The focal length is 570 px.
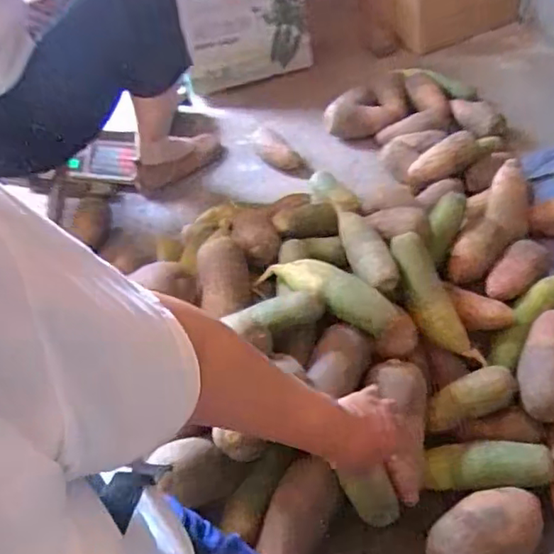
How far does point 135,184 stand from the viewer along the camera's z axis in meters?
1.255

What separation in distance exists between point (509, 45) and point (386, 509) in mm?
1260

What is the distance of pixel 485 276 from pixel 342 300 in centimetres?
26.3

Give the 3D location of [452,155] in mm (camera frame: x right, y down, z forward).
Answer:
(344, -236, 1080)

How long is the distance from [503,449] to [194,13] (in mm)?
1121

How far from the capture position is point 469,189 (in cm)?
110.1

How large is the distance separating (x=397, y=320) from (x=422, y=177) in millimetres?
452

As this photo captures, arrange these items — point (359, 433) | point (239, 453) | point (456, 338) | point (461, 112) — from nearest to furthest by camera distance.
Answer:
point (359, 433) → point (239, 453) → point (456, 338) → point (461, 112)

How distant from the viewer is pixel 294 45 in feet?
4.822

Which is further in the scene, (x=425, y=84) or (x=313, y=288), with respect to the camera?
(x=425, y=84)

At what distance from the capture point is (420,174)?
3.566 ft

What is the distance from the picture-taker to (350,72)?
4.973 ft

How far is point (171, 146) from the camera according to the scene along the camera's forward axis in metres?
1.222

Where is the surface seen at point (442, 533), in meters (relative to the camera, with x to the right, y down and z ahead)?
(0.193, 0.297, 0.627)

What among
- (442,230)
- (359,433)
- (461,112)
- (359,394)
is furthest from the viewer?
(461,112)

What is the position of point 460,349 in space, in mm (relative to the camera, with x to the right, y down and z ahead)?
(255, 100, 754)

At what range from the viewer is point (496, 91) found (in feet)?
4.639

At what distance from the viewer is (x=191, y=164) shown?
4.119ft

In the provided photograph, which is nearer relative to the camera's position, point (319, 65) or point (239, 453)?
point (239, 453)

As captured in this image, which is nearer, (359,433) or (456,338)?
(359,433)

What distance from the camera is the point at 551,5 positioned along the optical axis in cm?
135.2

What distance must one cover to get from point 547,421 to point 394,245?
12.62 inches

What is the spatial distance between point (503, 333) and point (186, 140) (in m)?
0.862
